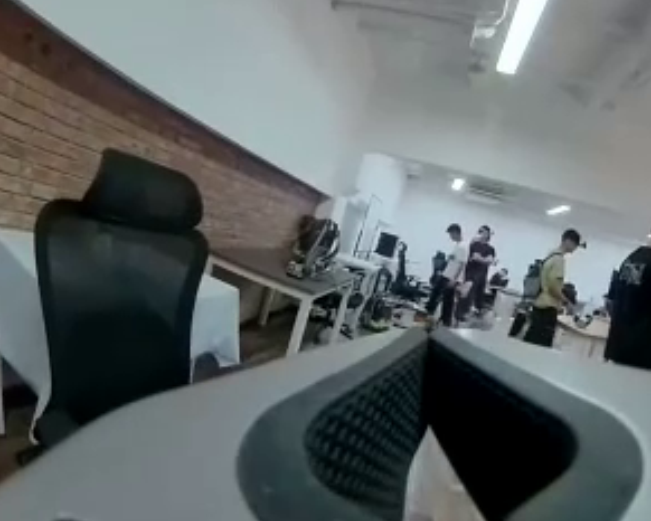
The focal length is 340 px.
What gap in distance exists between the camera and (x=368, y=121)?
3605 mm

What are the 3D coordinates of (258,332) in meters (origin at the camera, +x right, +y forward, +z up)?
(-0.575, 3.051, -0.615)

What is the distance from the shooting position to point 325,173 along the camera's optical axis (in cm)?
325.5

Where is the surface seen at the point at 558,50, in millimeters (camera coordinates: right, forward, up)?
(2175, 2286, 1947)

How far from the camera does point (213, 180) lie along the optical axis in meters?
2.007

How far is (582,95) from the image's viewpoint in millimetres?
2770

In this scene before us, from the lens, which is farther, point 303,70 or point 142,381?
point 303,70

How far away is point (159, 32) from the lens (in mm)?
1108

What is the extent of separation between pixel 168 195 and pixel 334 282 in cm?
160.5

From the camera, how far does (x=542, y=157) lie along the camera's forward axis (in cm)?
303.8

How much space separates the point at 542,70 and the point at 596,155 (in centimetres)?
116.9

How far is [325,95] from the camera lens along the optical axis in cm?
262.9

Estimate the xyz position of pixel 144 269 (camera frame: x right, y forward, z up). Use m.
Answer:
(-0.481, 0.914, -0.039)

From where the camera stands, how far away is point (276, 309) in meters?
3.559

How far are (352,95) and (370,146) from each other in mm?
661

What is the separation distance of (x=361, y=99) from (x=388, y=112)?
0.350 metres

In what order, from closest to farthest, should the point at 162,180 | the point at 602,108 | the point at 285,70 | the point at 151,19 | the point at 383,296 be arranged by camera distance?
the point at 162,180 → the point at 151,19 → the point at 285,70 → the point at 602,108 → the point at 383,296

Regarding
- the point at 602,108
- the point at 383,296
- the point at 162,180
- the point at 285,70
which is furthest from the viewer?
the point at 383,296

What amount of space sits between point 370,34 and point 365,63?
13.40 inches

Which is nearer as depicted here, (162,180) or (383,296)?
(162,180)

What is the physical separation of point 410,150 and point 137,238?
10.345 feet

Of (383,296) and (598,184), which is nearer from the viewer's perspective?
(598,184)

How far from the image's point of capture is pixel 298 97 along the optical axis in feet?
7.442
